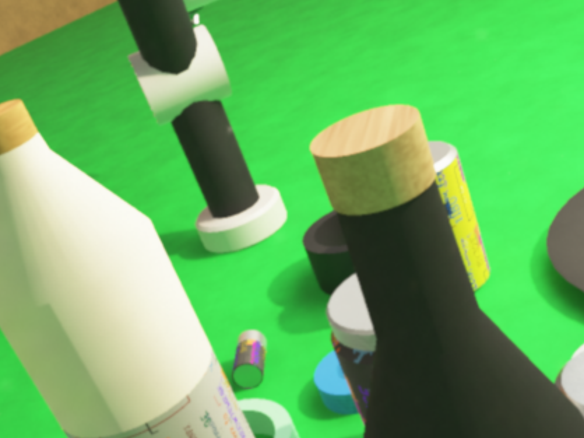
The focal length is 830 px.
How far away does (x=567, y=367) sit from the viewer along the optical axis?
362 millimetres

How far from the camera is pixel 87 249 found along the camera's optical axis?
0.38m

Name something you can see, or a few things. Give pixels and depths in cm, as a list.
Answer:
- bottle (457, 398): 22.9 cm

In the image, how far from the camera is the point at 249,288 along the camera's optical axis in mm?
839

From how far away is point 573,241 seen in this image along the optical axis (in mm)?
680

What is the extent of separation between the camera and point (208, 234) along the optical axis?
93.0 centimetres

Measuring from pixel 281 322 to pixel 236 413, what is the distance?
31.0 centimetres

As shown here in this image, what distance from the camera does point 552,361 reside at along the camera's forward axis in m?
0.58

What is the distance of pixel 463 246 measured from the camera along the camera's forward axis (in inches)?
26.27

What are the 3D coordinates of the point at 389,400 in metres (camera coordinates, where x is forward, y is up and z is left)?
(0.239, -0.053, -0.028)

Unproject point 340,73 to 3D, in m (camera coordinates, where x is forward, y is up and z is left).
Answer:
(1.438, 0.250, -0.083)

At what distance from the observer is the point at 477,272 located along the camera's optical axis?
26.80 inches
